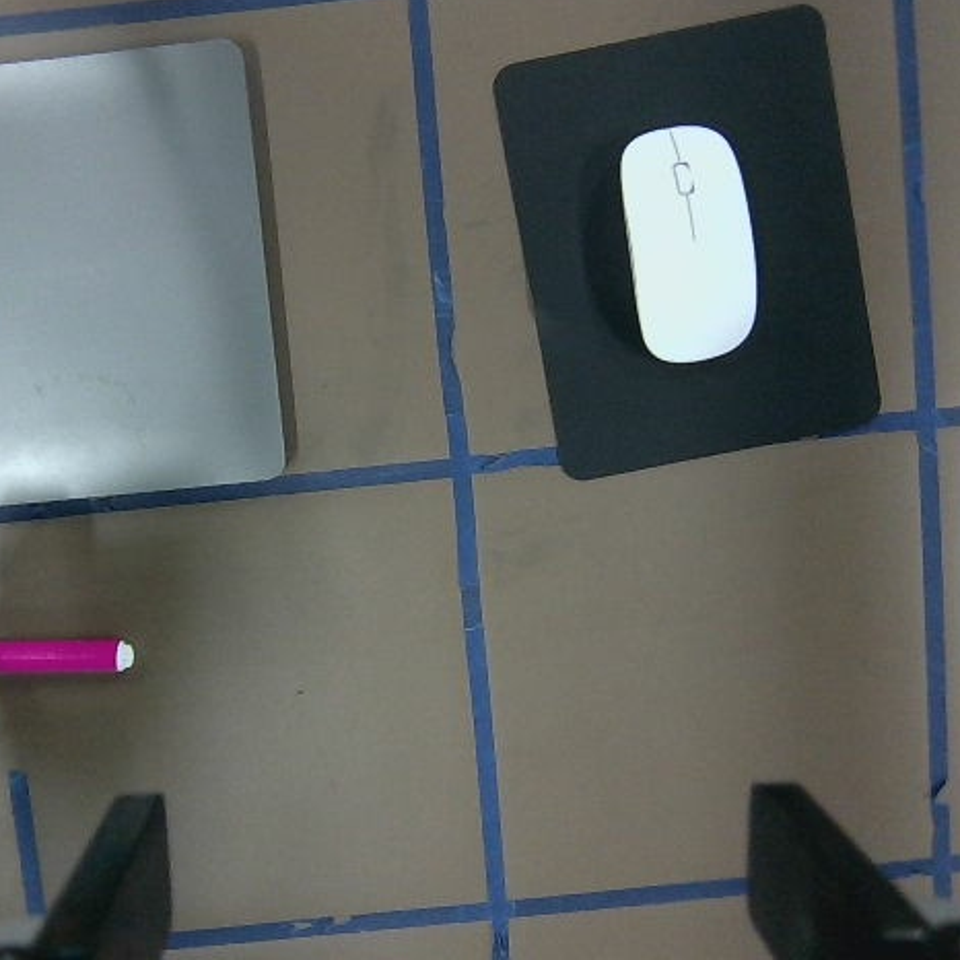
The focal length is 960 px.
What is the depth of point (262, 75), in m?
0.474
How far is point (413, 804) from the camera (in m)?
0.509
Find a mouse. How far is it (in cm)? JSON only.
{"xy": [680, 178], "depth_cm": 45.7}
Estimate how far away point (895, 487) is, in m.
0.494
